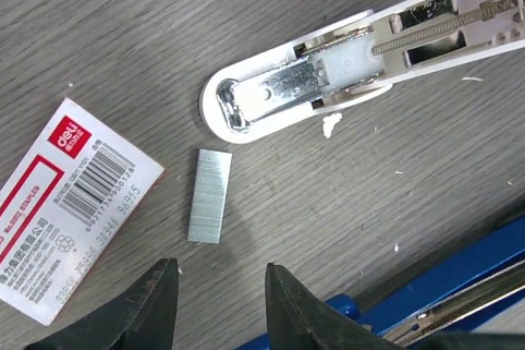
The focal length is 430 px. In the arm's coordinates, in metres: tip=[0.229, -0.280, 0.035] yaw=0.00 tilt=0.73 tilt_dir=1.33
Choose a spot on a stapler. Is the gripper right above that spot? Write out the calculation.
Stapler: at (510, 5)
Spot straight below the gripper: (208, 254)
Error right in the image ~ 0.066 m
Error up in the image ~ 0.078 m
Image right, in the arm's axes = (cos(yaw), sin(yaw)) = (cos(0.00), sin(0.00)) = (1.000, 0.000)
Image up, in the arm's axes = (-sin(yaw), cos(yaw)) = (0.000, 1.000)
Move = error right * image right + error up * image up = 0.066 * (1.000, 0.000) + 0.078 * (0.000, 1.000) = (0.066, 0.078) m
New position = tip + move = (0.229, -0.280) + (0.066, 0.078) = (0.295, -0.202) m
Length of the move = sqrt(0.066**2 + 0.078**2) = 0.102 m
Lined up (within 0.02 m)? 0.102 >= 0.02, so no
